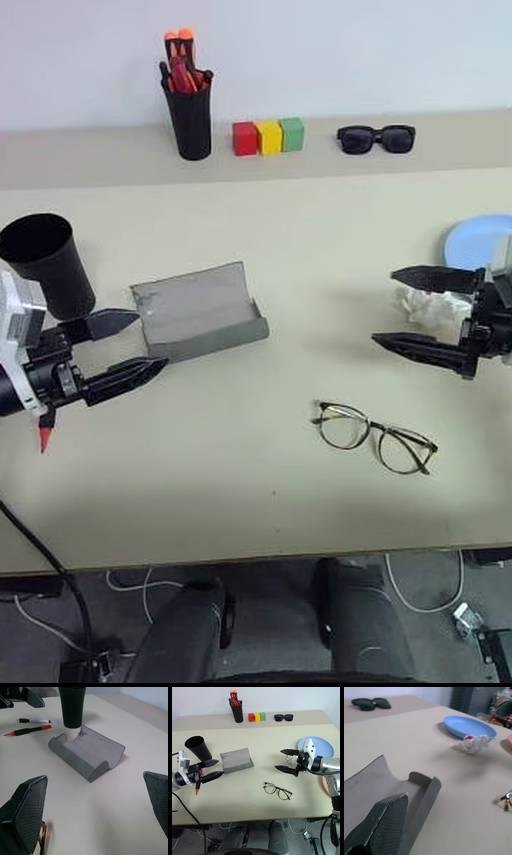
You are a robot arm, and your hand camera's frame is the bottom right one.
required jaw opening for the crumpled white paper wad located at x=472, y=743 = 47 mm
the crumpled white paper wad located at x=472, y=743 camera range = 417 mm
